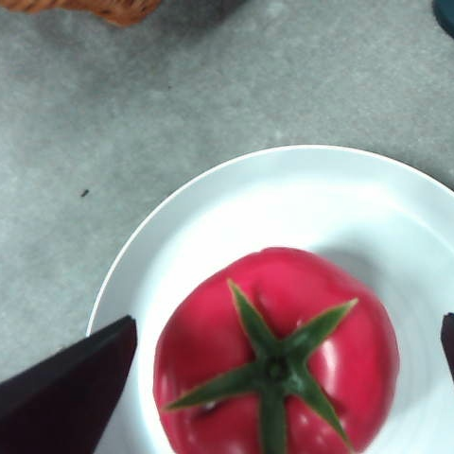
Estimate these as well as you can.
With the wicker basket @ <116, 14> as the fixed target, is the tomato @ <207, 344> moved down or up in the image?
up
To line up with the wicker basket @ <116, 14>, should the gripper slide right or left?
left
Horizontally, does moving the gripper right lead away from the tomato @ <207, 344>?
yes
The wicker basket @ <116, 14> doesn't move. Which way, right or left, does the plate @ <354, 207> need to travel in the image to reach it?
left
